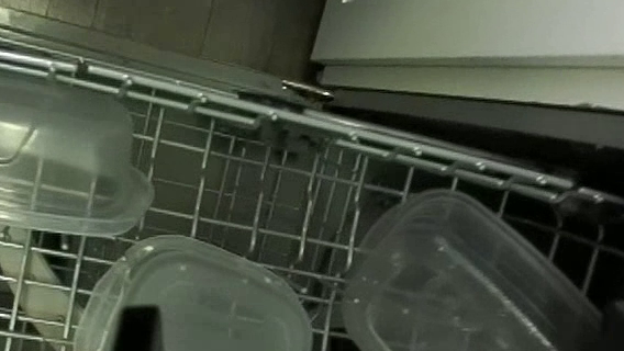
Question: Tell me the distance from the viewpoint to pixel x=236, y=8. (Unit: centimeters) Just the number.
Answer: 112.4

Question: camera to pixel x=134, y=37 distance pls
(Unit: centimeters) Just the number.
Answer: 108.8

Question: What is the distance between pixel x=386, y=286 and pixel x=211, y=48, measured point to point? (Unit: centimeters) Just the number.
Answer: 61.3

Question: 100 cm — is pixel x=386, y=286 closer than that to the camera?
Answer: Yep

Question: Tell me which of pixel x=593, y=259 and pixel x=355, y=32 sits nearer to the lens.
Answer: pixel x=593, y=259

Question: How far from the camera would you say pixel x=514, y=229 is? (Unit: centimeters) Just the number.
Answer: 60.4

